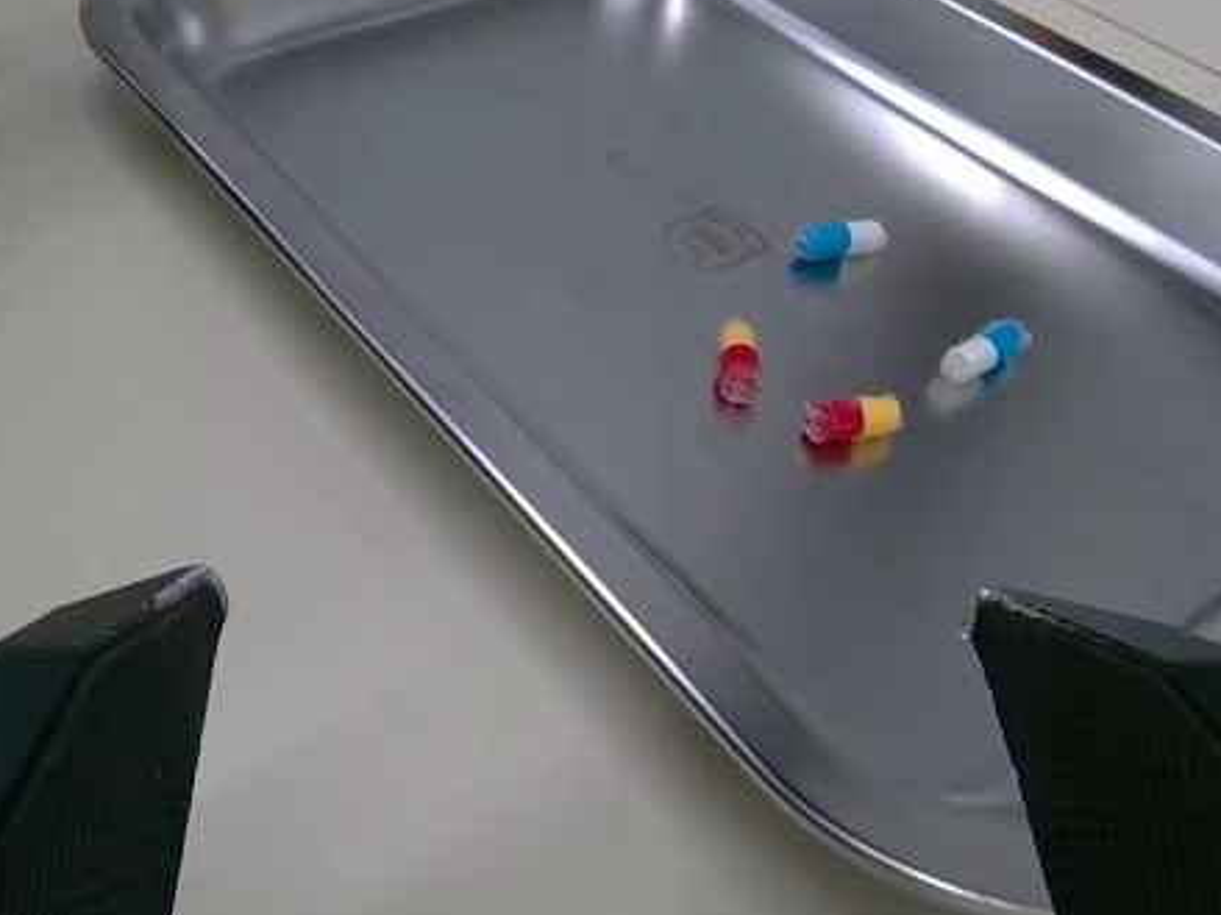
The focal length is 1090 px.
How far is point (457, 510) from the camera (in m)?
0.196
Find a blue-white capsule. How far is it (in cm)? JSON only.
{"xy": [830, 240], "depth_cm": 24.3}
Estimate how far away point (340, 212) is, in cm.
24.9
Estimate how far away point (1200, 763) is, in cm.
7.0
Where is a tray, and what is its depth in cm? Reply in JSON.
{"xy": [538, 109], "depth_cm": 28.2}
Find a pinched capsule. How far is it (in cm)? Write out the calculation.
Pixel: (866, 415)
Edge pixels: (804, 424), (903, 413)
Size in the image = sqrt((903 - 804)**2 + (424 - 413)**2) = 100 px
True size ~ 2.0 cm
Distance = focal length * true size / size in the image = 1090 * 2.0 / 100 = 21.8 cm
